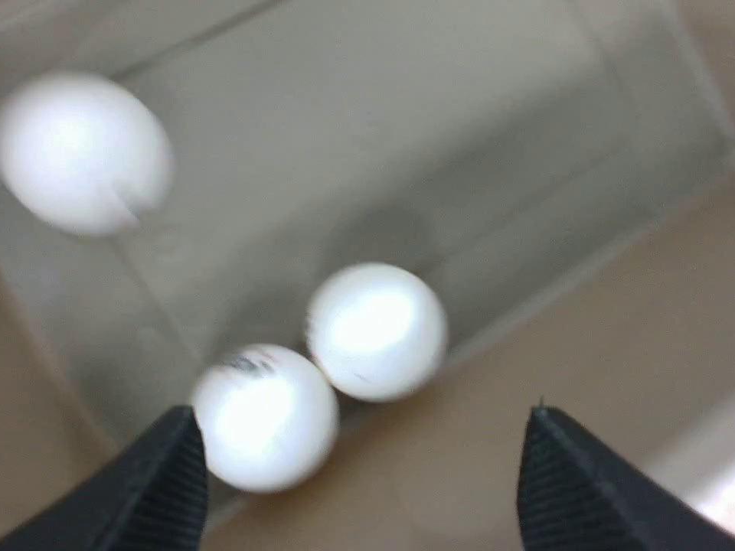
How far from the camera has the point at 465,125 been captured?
241mm

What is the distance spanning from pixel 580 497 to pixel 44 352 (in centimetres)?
16.5

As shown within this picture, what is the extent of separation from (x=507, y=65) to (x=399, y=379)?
122 millimetres

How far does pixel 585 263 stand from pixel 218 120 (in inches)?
5.33

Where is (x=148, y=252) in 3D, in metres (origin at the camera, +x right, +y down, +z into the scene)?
(-0.067, -0.007, 0.211)

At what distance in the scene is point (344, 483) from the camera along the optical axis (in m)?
0.200

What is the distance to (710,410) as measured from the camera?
0.159m

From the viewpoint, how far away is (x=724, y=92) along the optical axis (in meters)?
0.262

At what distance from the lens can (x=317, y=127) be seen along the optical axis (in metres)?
0.227

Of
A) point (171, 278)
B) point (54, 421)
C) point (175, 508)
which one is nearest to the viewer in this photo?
point (175, 508)

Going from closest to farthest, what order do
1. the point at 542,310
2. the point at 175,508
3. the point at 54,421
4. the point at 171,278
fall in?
the point at 175,508 < the point at 54,421 < the point at 171,278 < the point at 542,310

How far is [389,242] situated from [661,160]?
0.362 feet

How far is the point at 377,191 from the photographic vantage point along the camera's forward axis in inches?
9.11

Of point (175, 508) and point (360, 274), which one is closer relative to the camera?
point (175, 508)

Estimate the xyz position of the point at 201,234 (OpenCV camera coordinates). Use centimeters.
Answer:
(-5.2, -1.3, 21.6)

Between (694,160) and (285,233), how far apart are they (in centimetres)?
15.7

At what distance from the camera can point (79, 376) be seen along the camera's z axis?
0.671ft

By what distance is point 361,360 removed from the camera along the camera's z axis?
0.192m

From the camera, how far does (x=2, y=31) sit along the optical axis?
202 mm

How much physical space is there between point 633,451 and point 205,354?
0.125m

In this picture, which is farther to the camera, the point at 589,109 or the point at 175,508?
the point at 589,109

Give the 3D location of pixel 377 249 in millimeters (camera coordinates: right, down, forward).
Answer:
(3, -9, 230)

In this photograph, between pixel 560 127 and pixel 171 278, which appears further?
pixel 560 127
